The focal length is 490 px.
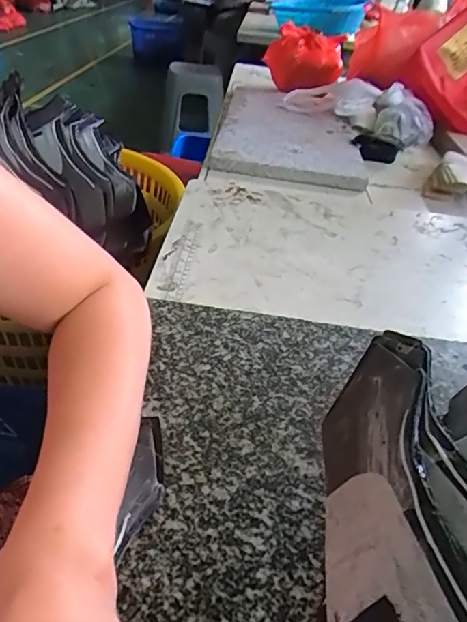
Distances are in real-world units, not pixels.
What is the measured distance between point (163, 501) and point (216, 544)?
0.045 meters

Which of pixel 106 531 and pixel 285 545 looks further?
pixel 285 545

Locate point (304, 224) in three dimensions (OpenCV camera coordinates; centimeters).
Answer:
(10.3, -12.7, 71.1)

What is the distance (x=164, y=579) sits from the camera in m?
0.286

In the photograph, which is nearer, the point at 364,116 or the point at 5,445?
the point at 5,445

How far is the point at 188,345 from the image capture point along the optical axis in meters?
0.448

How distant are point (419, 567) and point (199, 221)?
0.561 m

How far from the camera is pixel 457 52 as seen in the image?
4.707 ft

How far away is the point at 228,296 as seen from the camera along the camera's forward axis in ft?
1.803

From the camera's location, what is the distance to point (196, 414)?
0.385 metres

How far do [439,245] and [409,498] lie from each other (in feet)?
1.893

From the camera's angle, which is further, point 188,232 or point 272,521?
point 188,232

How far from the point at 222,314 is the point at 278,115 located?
859mm

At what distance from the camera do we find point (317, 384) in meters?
0.425

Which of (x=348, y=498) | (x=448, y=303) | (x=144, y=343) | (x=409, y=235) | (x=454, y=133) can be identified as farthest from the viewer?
(x=454, y=133)

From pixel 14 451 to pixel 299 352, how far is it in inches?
32.58

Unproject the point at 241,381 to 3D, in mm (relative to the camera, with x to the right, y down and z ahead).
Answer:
(7, 61, 418)

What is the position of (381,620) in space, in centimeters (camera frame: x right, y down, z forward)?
(5.4, 11.3, 17.7)

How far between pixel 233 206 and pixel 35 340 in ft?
1.179

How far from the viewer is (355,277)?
609mm

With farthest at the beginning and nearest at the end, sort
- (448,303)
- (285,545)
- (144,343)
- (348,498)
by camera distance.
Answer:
1. (448,303)
2. (144,343)
3. (285,545)
4. (348,498)

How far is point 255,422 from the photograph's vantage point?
38.5 centimetres

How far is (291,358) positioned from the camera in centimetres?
44.9
